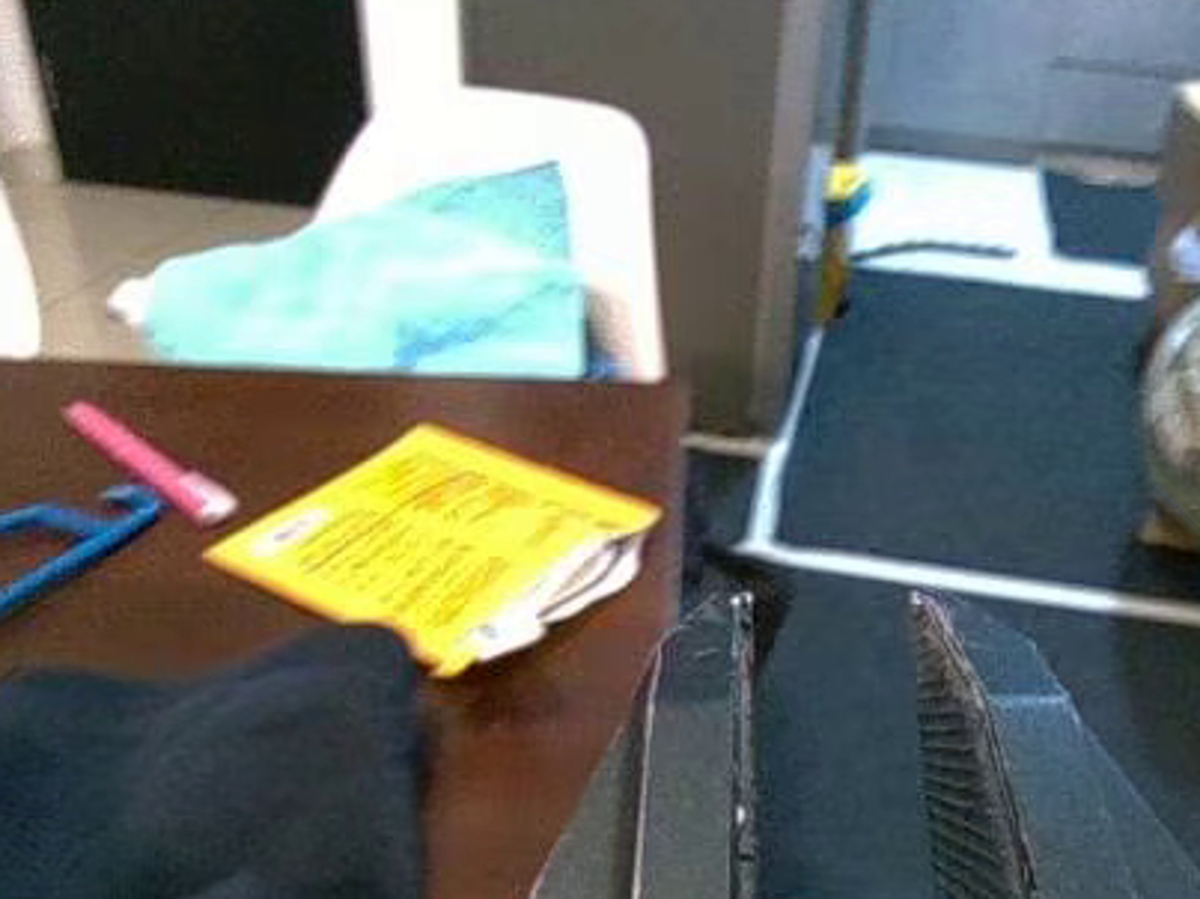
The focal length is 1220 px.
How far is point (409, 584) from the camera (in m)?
0.45
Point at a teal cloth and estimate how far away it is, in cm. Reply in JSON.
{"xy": [451, 278], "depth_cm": 86.5}
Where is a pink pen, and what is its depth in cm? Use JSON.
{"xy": [195, 492], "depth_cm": 50.0}
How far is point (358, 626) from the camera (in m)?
0.37
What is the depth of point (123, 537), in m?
0.47
